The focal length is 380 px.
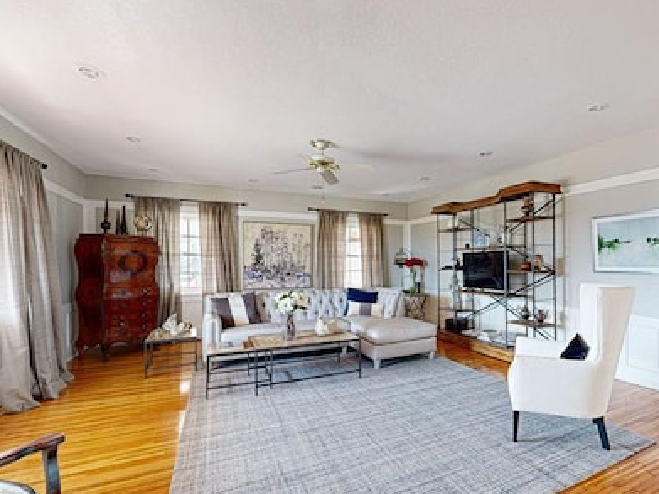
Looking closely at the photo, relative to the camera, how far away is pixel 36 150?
458 centimetres

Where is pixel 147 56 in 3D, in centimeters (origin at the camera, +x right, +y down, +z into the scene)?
(-107, -117, 264)

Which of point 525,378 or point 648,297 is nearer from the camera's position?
point 525,378

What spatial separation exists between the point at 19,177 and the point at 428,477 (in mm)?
4245

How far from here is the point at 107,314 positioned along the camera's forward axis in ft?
17.0

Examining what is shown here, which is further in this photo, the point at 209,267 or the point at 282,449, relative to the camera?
the point at 209,267

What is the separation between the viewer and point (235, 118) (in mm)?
3618

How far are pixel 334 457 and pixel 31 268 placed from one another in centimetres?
337

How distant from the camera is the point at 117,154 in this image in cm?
496

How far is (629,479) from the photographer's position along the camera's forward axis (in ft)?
6.06

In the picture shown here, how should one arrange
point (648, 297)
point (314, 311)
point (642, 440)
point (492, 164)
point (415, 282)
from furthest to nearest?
point (415, 282), point (314, 311), point (492, 164), point (648, 297), point (642, 440)

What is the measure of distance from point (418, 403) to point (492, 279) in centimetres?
252

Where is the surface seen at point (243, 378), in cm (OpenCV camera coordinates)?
(-87, 145, 425)

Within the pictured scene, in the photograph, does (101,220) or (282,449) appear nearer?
(282,449)

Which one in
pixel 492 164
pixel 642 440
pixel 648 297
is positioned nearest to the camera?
pixel 642 440

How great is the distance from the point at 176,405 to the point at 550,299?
4.28 m

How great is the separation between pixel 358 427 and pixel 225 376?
2.02 meters

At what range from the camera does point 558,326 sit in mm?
4159

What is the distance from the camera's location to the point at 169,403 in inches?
143

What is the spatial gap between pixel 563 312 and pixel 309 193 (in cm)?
457

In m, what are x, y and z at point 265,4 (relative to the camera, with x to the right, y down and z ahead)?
(-0.28, -1.21, 2.04)

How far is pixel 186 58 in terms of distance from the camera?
2.63 meters

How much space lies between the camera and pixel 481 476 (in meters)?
2.04
